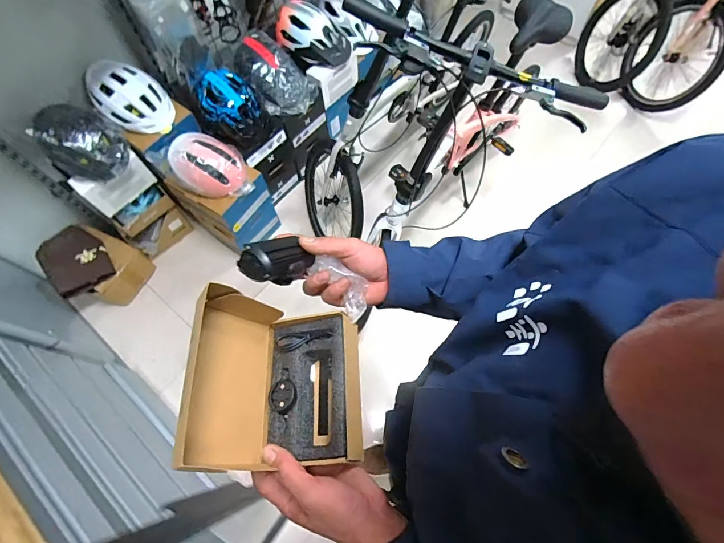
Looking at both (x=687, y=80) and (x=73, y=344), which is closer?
(x=73, y=344)

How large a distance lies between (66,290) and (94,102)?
2.274 ft

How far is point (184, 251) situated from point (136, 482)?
3.280ft

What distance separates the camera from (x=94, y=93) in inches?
48.41

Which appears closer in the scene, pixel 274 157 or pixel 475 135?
pixel 475 135

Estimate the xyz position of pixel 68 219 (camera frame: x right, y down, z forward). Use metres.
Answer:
(-1.200, -0.213, 1.532)

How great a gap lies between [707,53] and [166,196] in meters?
2.389

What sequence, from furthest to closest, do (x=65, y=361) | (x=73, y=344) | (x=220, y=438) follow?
(x=73, y=344) > (x=65, y=361) > (x=220, y=438)

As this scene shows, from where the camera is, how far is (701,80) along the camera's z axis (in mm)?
1722

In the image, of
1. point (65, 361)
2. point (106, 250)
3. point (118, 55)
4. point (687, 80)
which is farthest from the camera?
point (687, 80)

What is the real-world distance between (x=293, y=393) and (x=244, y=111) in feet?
4.212

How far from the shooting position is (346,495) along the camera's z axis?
36.8cm

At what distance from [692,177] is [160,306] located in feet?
5.584

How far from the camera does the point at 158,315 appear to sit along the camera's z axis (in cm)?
155.1

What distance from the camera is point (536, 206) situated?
2.008 metres

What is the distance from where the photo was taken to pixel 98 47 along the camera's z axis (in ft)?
4.404

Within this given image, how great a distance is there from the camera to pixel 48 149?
116.1cm

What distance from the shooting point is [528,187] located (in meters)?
1.926

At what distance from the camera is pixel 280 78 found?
1460 mm

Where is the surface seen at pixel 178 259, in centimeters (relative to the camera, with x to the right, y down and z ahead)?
(-80.5, -5.1, 164.9)

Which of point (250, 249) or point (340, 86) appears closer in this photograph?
point (250, 249)

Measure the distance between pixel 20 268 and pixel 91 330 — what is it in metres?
0.348

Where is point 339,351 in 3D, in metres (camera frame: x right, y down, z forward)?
(-0.026, 0.092, 0.430)
